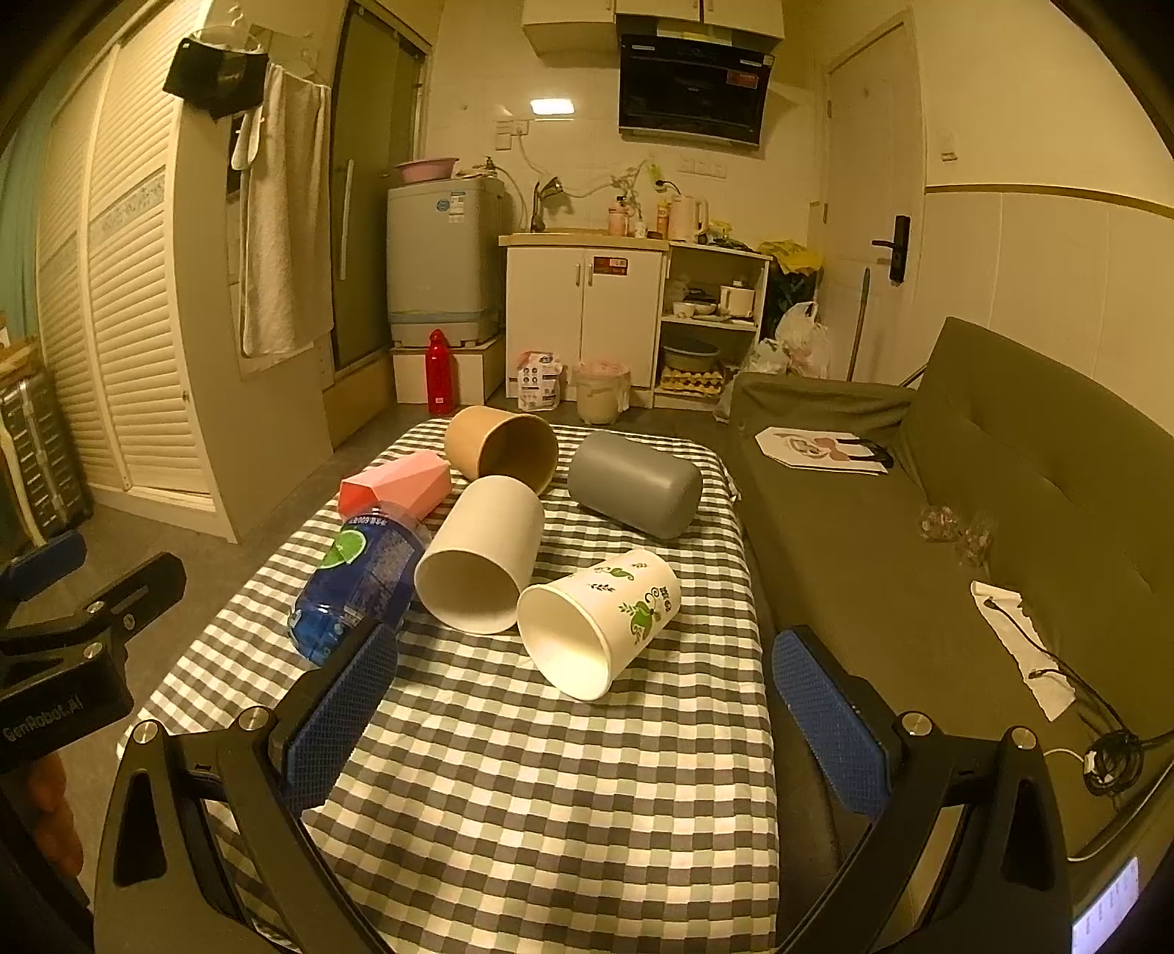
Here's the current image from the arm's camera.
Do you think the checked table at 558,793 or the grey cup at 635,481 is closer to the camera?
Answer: checked table
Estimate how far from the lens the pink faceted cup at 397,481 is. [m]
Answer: 0.342
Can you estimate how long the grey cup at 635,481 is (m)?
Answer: 0.114
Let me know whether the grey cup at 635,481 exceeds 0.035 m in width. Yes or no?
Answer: yes
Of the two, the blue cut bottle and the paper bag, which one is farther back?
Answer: paper bag
